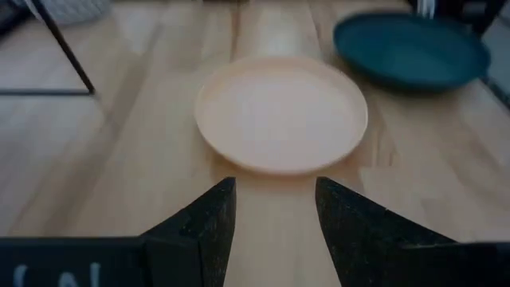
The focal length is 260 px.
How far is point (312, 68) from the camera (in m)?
0.34
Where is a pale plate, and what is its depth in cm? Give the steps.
Position in the image: (282, 114)
Endpoints: (195, 115), (366, 115)
Apparent size = 366 - 195 = 171 px
Real size ≈ 18.4 cm
Distance from the camera = focal length · real size / apparent size = 260 · 18.4 / 171 = 28.0 cm
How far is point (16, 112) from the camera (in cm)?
30.2
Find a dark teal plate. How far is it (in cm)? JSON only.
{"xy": [417, 53], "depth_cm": 37.8}
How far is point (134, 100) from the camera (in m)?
0.32
